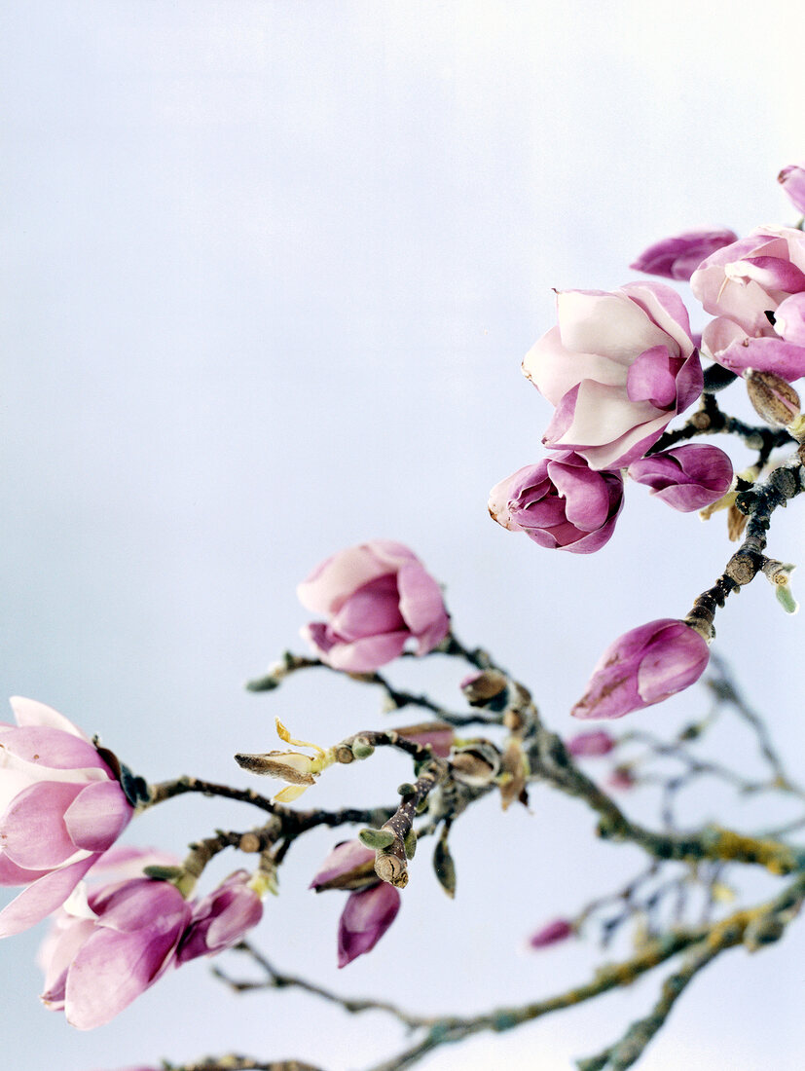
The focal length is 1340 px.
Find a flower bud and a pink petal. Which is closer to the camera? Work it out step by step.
Flower bud: at (643, 668), depth ≈ 50.5 cm
Pink petal: at (366, 652), depth ≈ 56.0 cm
Comparison: 50.5 < 56.0
Closer to the camera: flower bud
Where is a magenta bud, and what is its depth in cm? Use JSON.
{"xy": [373, 607], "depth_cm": 56.8}
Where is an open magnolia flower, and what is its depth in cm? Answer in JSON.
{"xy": [614, 371], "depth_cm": 52.9}
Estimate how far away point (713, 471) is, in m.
0.515
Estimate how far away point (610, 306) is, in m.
0.519
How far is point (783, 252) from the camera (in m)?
0.499
